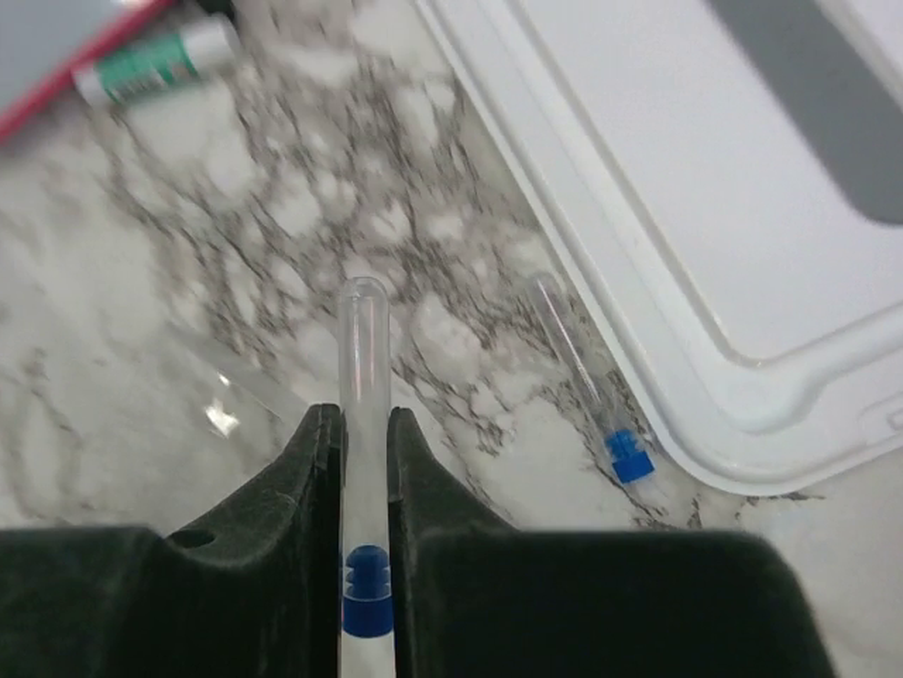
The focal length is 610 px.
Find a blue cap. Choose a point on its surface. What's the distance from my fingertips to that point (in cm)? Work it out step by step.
Where the fingertips would meet: pixel (368, 420), depth ~ 14.9 cm
Blue cap: pixel (629, 458), depth ~ 21.4 cm
Forward = object depth - fingertip depth = 21.4 - 14.9 = 6.5 cm
Right of the fingertips ~ 8.9 cm
Down from the fingertips ~ 2.2 cm
Distance = sqrt(forward**2 + right**2 + down**2) = sqrt(6.5**2 + 8.9**2 + 2.2**2) = 11.2 cm
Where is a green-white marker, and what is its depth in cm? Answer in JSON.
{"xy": [177, 57], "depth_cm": 28.7}
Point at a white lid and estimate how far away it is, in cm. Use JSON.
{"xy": [788, 311], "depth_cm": 20.7}
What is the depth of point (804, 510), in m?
0.207
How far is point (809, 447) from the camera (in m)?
0.196
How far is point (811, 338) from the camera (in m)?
0.204
